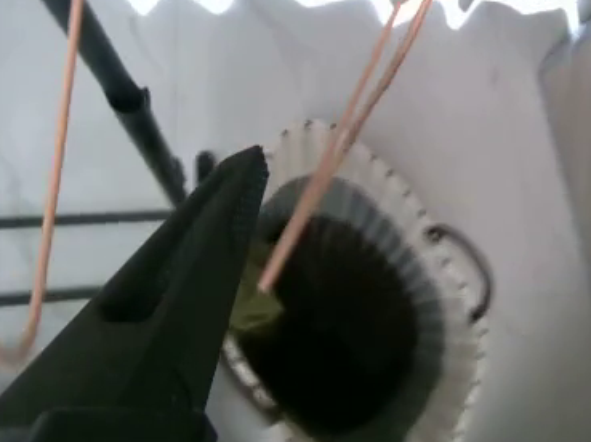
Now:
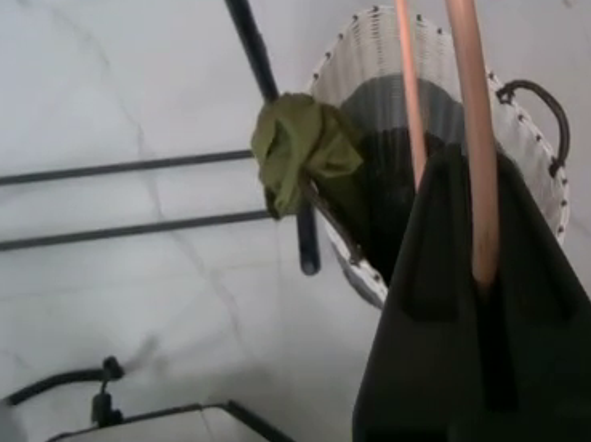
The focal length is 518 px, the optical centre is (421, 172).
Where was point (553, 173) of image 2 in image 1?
[473, 323]
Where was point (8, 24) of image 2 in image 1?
out of view
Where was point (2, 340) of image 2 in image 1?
out of view
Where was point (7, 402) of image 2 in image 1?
out of view
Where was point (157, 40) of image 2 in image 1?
[44, 70]
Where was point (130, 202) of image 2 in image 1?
out of view
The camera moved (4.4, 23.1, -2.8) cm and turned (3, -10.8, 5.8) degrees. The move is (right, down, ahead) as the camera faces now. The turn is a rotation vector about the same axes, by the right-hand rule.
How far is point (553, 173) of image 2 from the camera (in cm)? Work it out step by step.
Match in image 1: (473, 323)
Lens distortion: small
Corrected for the turn = (473, 323) rotated by (-3, 10.8, -5.8) degrees = (594, 348)
Disparity in y = 348 - 173 = 175 px
Pixels from centre = 348 - 172 = 176 px
Depth = (focal length * move down - pixels from centre * move ahead) / disparity = (518 * 23.1 - 176 * (-2.8)) / 175 = (11965.8 - (-492.8)) / 175 = 12458.6 / 175 = 71.2 cm
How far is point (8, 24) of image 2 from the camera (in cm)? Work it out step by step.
Match in image 1: out of view, so can't triangulate
Depth ≈ 119.8 cm
